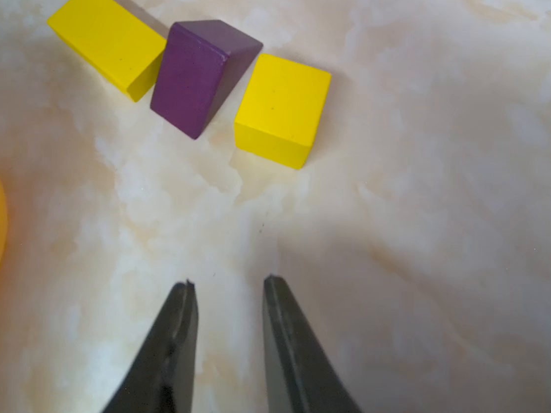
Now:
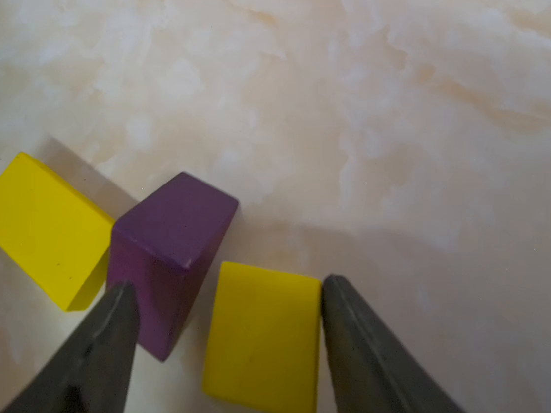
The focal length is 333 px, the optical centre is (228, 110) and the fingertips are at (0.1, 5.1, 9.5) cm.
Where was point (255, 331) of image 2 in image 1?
[276, 94]
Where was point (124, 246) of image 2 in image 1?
[179, 39]
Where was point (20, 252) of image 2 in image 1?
[90, 50]
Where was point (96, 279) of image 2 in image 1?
[149, 76]
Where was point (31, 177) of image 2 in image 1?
[100, 0]
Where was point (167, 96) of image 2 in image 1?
out of view
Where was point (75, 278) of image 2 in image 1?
[134, 69]
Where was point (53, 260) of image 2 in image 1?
[116, 57]
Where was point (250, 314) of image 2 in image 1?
[276, 84]
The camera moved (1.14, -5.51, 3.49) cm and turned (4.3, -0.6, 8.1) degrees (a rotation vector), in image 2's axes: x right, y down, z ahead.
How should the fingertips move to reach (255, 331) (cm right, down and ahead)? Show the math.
Match in image 1: (276, 94)
Lens distortion: small
With the camera's turn undone = (276, 94) rotated by (-4.3, 0.6, -8.1) degrees = (279, 112)
Disparity in y = 112 - 331 = -219 px
Pixels from centre = 112 - 110 = 2 px
Depth = (focal length · move down - pixels from centre · move ahead) / disparity = (333 · (-5.51) - 2 · 3.49) / (-219) = (-1834.83 - 6.98) / (-219) = -1841.81 / (-219) = 8.4 cm
Right of the camera ≈ 0.7 cm
Down from the camera ≈ 5.2 cm
Offset = (right, down, depth) - fingertips = (0.7, 5.2, 8.4) - (0.1, 5.1, 9.5) = (0.6, 0.1, -1.1) cm
Between the fingers? yes
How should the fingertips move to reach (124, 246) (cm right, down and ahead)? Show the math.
Match in image 1: (179, 39)
Lens distortion: small, but non-square pixels can throw off triangulation
Depth by eye ≈ 10.7 cm
Right of the camera ≈ -3.4 cm
Down from the camera ≈ 4.1 cm
Offset = (right, down, depth) - fingertips = (-3.4, 4.1, 10.7) - (0.1, 5.1, 9.5) = (-3.5, -1.0, 1.2) cm
Between the fingers? maybe
